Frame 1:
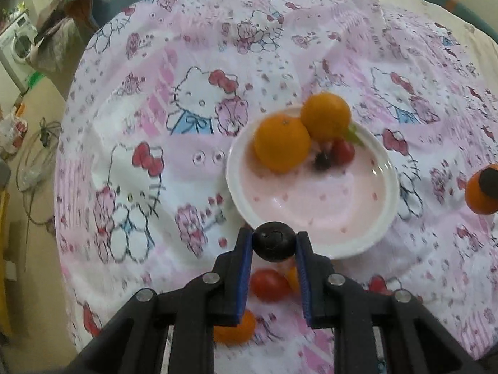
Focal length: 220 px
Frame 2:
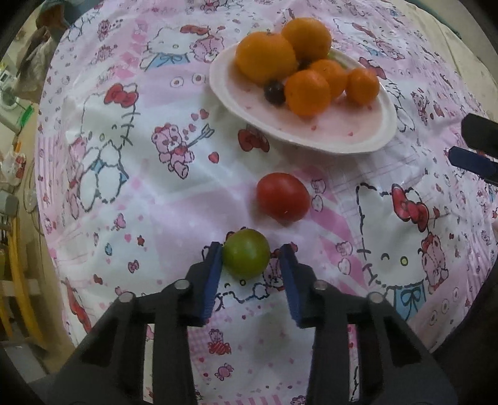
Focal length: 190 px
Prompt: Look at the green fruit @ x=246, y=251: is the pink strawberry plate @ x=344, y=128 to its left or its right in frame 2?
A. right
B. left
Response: A. right

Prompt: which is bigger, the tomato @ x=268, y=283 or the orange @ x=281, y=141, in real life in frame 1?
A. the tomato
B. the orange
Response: B. the orange

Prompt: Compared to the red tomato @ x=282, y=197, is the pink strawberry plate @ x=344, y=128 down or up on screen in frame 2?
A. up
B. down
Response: A. up

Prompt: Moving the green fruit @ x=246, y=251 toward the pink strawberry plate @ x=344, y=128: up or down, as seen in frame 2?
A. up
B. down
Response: A. up

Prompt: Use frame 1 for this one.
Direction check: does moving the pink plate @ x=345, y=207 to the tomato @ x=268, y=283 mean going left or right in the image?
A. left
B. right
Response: A. left

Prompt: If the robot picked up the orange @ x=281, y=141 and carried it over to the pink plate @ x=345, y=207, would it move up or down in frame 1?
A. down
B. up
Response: A. down

